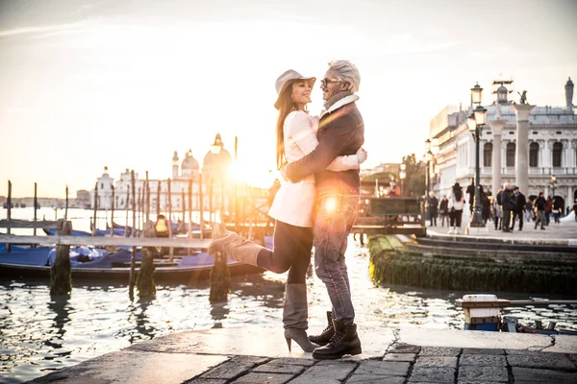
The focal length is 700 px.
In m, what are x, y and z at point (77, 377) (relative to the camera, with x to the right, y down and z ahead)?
(-1.10, 0.97, 3.62)

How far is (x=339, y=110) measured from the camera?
4129 millimetres

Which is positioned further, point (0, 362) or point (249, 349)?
point (0, 362)

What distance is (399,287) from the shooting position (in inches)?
648

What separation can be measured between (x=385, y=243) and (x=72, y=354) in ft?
46.0

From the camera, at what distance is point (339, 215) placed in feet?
13.3

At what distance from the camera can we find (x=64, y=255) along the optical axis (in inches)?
635

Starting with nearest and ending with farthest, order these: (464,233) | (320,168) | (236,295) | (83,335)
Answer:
1. (320,168)
2. (83,335)
3. (236,295)
4. (464,233)

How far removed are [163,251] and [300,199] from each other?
828 inches

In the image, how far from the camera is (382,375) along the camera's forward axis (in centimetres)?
354

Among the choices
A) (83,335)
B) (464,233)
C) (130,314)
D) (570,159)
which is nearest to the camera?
(83,335)

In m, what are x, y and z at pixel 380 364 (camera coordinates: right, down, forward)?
(0.51, 0.95, 3.84)

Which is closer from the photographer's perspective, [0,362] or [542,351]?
[542,351]

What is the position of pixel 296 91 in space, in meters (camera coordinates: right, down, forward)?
(0.05, -0.62, 4.31)

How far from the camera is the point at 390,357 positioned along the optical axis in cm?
402

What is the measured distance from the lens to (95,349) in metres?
9.81

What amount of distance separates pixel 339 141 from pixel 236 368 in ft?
4.59

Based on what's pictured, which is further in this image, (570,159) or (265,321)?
(570,159)

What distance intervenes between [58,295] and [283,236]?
516 inches

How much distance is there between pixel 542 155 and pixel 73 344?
60.1 meters

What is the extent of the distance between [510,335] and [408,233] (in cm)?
2147

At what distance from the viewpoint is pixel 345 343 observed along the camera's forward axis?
13.4 feet

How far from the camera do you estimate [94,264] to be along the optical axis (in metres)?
19.9
